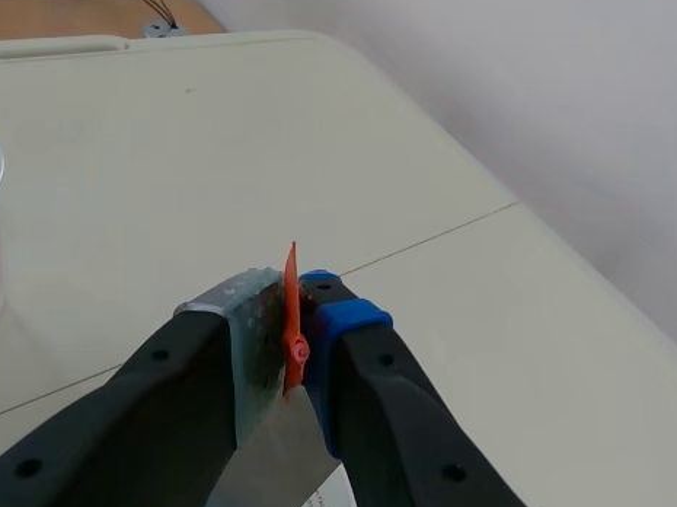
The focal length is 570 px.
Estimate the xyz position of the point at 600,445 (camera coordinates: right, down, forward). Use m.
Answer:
(0.161, 0.118, 0.341)

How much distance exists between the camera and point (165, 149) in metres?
0.397

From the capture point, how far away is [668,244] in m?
0.536

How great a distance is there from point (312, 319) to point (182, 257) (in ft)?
0.797

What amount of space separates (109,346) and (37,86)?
21.2 centimetres

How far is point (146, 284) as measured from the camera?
1.048ft

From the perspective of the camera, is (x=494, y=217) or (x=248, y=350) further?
(x=494, y=217)

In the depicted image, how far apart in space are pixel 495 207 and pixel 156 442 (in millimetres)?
426

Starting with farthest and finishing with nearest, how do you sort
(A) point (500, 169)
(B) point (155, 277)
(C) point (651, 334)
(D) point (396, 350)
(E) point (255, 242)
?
1. (A) point (500, 169)
2. (C) point (651, 334)
3. (E) point (255, 242)
4. (B) point (155, 277)
5. (D) point (396, 350)

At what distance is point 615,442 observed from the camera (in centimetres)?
34.6

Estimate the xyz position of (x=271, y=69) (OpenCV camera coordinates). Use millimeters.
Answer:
(-58, -159, 502)

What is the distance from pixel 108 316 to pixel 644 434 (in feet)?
1.097

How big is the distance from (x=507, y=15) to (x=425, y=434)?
0.605 m

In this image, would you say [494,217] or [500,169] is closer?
[494,217]

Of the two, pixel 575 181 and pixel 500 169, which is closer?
pixel 575 181

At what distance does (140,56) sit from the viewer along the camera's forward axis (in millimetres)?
452

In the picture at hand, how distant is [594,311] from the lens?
42.4cm

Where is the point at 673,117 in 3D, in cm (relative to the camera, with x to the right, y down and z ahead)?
(29.7, -12.1, 50.2)

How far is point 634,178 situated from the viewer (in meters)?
0.542

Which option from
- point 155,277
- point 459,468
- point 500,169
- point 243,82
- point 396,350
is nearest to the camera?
point 459,468

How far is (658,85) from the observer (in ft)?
1.651

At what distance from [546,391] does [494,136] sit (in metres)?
0.365

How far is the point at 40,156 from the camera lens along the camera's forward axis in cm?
35.7
